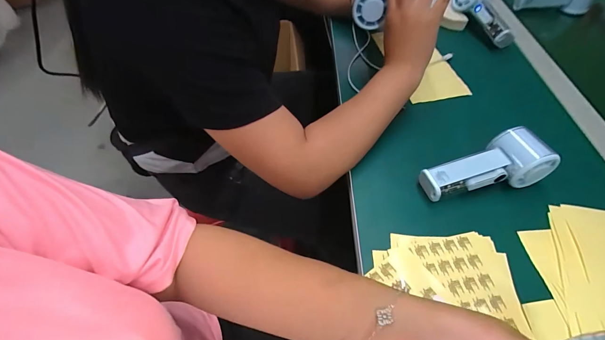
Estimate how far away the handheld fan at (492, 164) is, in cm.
37.1
